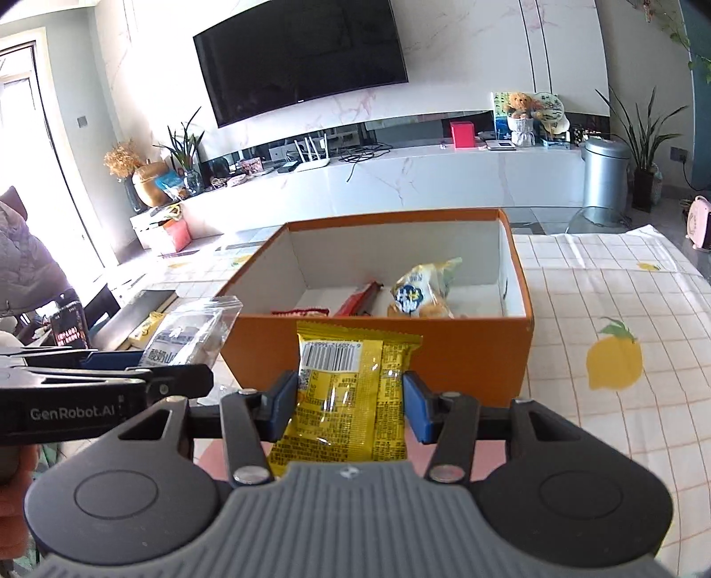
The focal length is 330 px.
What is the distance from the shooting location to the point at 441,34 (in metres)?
1.28

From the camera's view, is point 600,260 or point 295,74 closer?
point 600,260

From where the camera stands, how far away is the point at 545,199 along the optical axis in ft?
4.82

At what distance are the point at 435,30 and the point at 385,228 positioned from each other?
1609mm

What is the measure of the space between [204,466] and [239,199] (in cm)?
188.0

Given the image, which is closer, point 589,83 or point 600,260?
point 600,260

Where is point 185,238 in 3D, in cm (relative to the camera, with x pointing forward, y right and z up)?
(211.3, -116.8, 42.3)

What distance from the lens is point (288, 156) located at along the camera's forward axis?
1.92 meters

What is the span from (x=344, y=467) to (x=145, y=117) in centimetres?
277.5

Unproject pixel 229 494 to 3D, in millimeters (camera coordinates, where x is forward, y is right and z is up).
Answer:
(51, -23, -36)

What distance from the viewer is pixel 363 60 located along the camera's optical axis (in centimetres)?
139.2

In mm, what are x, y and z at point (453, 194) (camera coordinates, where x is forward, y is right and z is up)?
(1609, 525, 541)

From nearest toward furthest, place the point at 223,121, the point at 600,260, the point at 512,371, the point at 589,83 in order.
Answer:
1. the point at 512,371
2. the point at 600,260
3. the point at 589,83
4. the point at 223,121

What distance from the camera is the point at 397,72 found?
55.03 inches

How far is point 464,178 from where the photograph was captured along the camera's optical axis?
5.061 feet

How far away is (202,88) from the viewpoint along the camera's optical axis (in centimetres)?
167.8

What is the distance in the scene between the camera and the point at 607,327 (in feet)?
1.03

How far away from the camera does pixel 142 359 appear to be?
177mm

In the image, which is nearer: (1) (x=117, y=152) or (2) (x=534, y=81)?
(2) (x=534, y=81)

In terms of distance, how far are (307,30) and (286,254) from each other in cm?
161.7

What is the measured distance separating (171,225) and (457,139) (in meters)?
1.85

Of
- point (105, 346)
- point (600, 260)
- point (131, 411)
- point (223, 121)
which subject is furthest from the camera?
point (223, 121)

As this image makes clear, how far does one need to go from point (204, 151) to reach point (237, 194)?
1.768 ft
